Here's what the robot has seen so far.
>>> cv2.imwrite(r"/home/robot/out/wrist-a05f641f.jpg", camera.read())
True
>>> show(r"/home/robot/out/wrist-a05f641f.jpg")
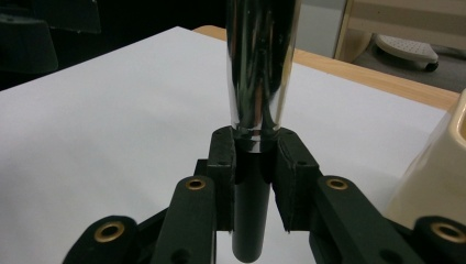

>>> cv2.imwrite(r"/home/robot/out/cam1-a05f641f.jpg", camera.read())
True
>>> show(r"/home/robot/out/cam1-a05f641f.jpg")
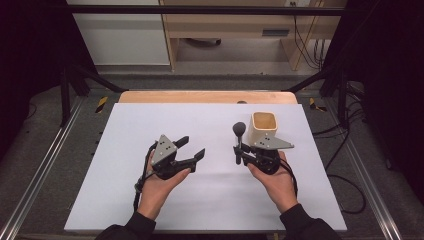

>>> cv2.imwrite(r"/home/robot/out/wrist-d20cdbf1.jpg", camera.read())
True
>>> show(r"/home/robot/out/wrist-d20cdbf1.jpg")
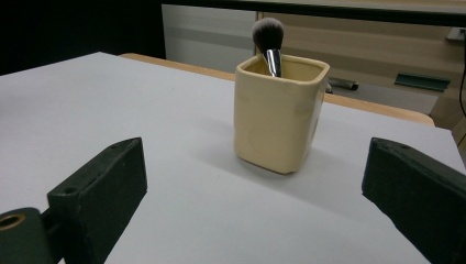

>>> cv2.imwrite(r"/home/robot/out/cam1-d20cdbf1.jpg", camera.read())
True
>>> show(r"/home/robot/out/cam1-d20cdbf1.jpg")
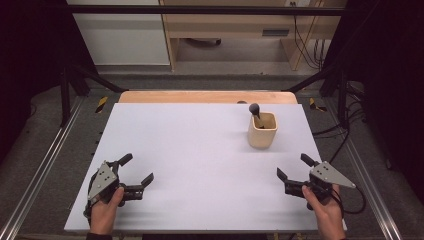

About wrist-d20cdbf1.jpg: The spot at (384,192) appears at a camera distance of 7.4 centimeters.
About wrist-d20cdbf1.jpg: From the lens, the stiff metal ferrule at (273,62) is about 25.8 centimeters away.
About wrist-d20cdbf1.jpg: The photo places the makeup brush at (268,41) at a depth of 25.5 centimeters.
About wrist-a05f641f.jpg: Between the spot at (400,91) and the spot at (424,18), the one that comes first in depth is the spot at (400,91).
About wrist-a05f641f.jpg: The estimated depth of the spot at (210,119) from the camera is 31.7 centimeters.
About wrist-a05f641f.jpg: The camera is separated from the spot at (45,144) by 30.0 centimeters.
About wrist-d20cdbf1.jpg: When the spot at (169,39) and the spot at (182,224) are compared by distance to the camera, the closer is the spot at (182,224).
